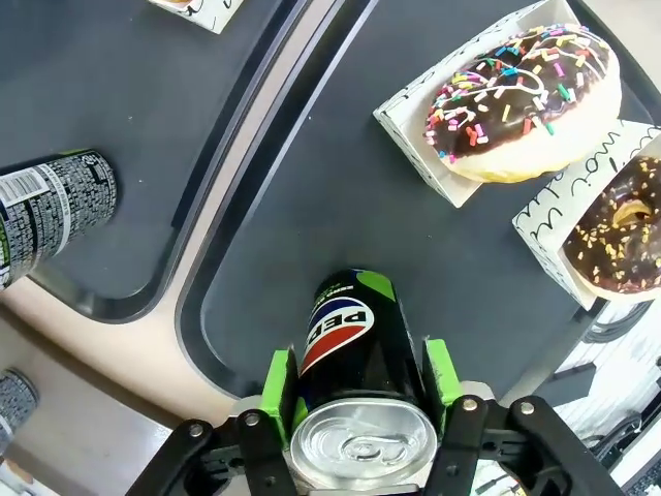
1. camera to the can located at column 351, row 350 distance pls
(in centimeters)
12.9 centimeters
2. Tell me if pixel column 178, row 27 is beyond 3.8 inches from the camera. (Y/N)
Y
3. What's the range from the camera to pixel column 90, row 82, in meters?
0.175 meters
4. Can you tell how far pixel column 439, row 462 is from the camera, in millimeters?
77 millimeters
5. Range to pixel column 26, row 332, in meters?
0.235 meters
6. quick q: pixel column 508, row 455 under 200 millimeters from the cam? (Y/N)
Y
